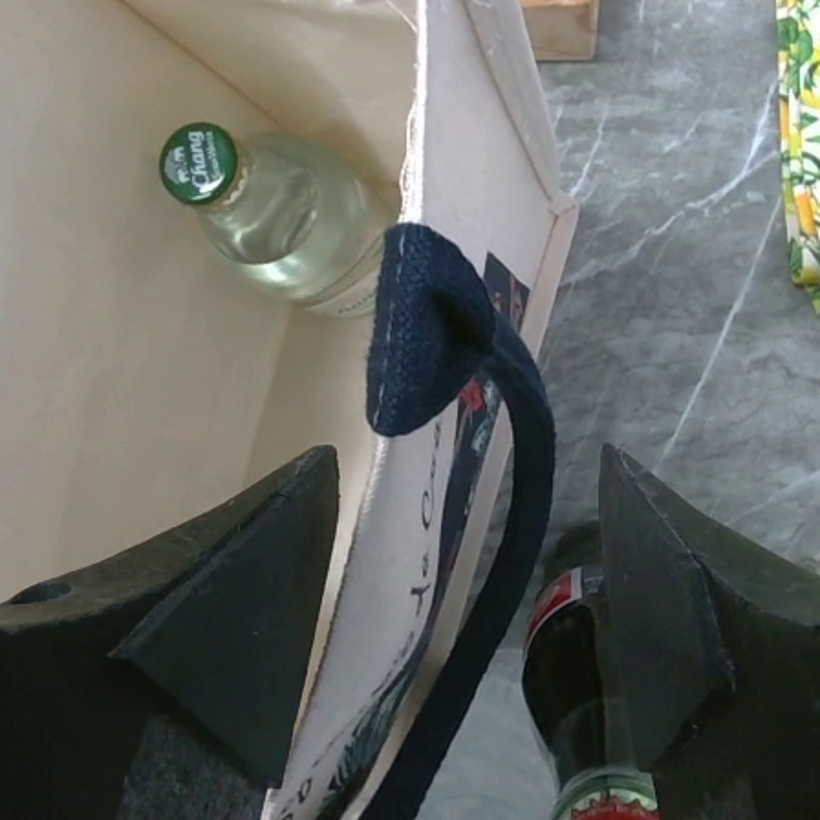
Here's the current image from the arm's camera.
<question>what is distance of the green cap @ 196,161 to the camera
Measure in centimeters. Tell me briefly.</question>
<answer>Along the camera's viewing axis, the green cap @ 196,161 is 23 centimeters out.</answer>
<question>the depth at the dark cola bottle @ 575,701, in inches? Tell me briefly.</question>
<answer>The dark cola bottle @ 575,701 has a depth from the camera of 7 inches.</answer>
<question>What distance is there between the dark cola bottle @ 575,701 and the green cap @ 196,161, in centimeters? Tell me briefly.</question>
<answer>The distance of the dark cola bottle @ 575,701 from the green cap @ 196,161 is about 19 centimeters.</answer>
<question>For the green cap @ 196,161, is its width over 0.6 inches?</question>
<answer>yes</answer>
